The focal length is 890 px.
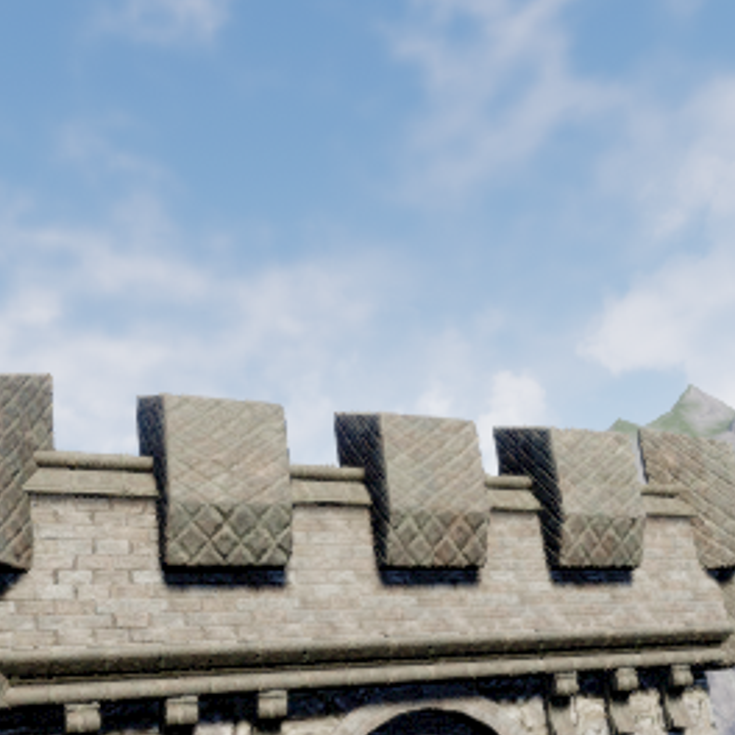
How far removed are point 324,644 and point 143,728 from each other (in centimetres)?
212

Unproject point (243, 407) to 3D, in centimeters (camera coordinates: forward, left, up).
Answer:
(976, 136, -53)

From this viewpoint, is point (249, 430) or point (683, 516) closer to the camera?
point (249, 430)

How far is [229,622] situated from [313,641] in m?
0.96

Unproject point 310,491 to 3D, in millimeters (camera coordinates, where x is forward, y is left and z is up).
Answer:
(10205, 672, -1508)

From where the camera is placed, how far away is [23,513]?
860 cm

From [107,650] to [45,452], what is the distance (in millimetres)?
2156

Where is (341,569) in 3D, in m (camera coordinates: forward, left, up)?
(9.98, 0.31, -2.38)

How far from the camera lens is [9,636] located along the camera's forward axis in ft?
26.6

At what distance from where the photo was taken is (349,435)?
36.7 ft

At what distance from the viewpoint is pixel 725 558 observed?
490 inches

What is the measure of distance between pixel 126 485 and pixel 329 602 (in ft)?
8.47

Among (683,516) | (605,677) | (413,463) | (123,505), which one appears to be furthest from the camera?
(683,516)

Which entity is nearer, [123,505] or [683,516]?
[123,505]

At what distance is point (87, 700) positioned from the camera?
8208 millimetres

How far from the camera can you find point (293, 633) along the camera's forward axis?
9373 mm

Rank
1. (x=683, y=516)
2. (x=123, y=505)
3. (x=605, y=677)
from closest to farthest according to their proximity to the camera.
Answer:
(x=123, y=505)
(x=605, y=677)
(x=683, y=516)

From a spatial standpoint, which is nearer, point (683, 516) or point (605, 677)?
point (605, 677)

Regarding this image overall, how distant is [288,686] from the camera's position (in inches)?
360

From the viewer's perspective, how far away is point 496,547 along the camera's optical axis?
11.1 metres

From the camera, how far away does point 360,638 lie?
9634mm

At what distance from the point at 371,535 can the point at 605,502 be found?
327 cm

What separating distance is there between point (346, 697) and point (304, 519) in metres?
2.13
